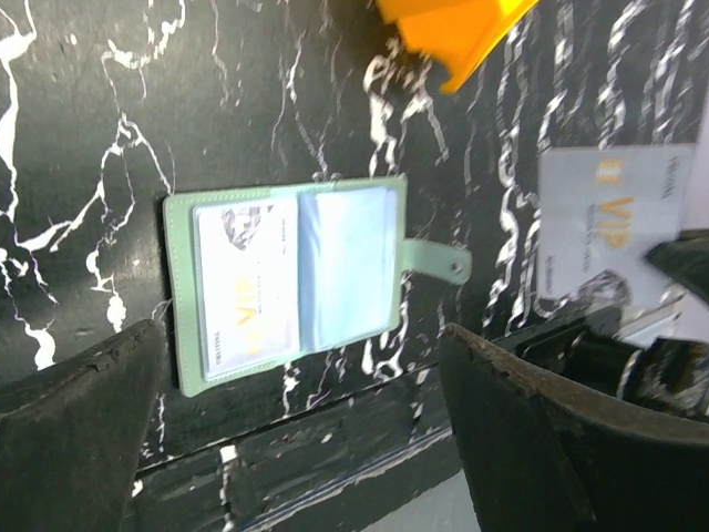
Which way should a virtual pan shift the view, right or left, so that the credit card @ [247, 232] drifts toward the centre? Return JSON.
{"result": "left"}
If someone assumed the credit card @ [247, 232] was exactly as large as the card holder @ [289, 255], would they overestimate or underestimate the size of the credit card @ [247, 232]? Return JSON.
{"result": "overestimate"}
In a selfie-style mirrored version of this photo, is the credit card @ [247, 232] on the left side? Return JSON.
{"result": "no"}
